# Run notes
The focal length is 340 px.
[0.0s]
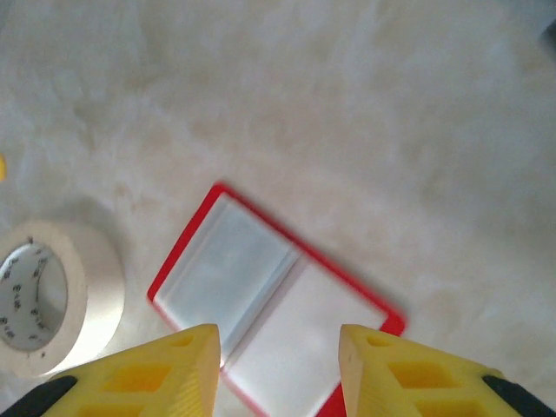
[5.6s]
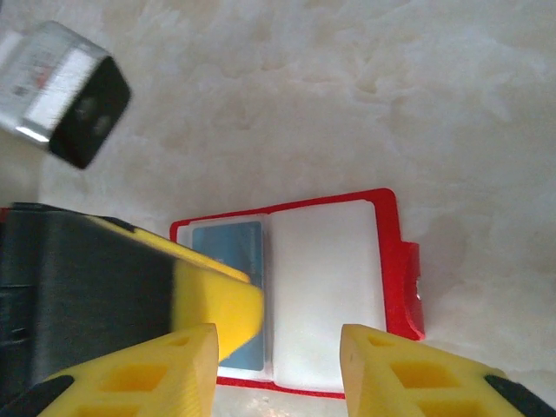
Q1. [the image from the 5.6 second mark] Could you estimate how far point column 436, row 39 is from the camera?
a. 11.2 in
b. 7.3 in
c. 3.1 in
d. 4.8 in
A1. b.

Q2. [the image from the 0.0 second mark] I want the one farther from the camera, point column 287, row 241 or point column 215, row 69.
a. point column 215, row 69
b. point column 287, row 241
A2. a.

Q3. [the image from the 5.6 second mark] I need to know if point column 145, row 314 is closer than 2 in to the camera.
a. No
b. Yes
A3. a.

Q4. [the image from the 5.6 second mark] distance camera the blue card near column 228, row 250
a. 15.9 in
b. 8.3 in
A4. b.

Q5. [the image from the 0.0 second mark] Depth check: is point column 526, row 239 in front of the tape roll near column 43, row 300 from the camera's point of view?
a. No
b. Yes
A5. b.

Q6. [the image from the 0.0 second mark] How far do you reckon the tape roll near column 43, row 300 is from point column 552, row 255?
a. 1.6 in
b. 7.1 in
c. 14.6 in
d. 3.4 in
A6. c.

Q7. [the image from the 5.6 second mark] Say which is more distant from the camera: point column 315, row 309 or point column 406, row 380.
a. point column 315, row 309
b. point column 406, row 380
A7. a.

